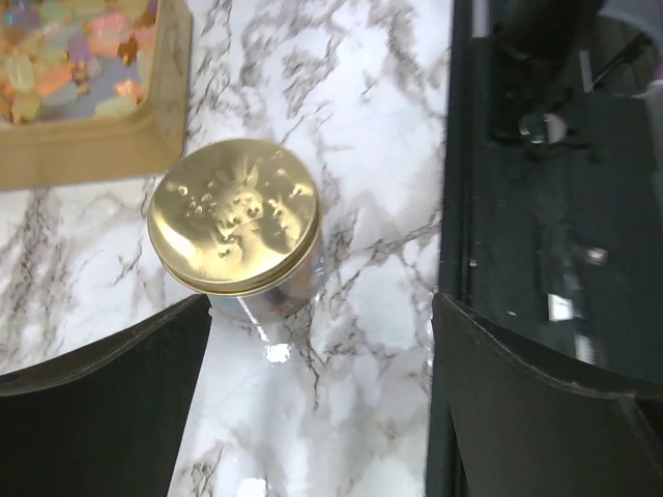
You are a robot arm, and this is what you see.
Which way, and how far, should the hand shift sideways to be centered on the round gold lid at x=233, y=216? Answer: 4.1 centimetres left
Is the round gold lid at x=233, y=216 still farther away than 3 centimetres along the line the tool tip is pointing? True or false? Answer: true
